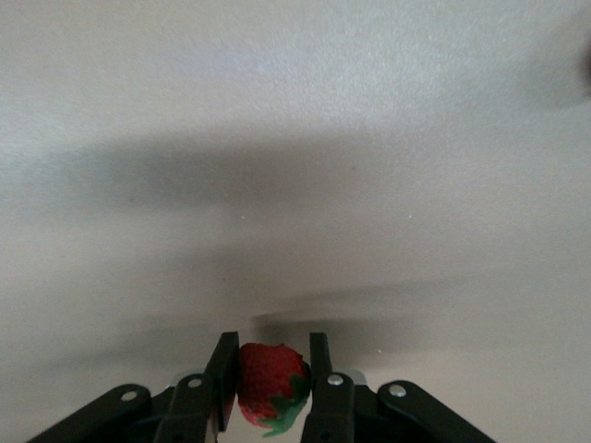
[request] Distance from camera: which is greater, pixel 359,375 or the strawberry at 269,381?
[reply] Probably pixel 359,375.
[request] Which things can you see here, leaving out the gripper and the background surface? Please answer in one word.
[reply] Strawberry
[request] Which lies at a shorter distance from the camera: pixel 158,352 or pixel 294,407?
[reply] Looks like pixel 294,407.
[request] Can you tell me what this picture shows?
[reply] A black two-fingered gripper is holding a red strawberry with green leaves in front of a plain, pale grey surface with soft shadows.
[request] depth from camera for pixel 7,327
Report lengths in inches.
[reply] Roughly 6.6 in from the viewpoint.
